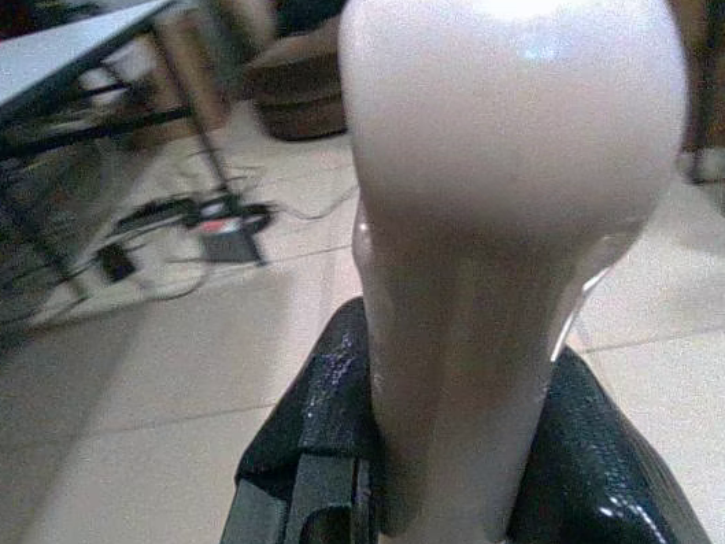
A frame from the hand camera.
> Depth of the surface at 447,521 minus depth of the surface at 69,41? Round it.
About -93 cm
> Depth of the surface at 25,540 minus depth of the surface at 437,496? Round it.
About 89 cm
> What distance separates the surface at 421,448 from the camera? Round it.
About 6 cm
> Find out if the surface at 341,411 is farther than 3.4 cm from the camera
Yes
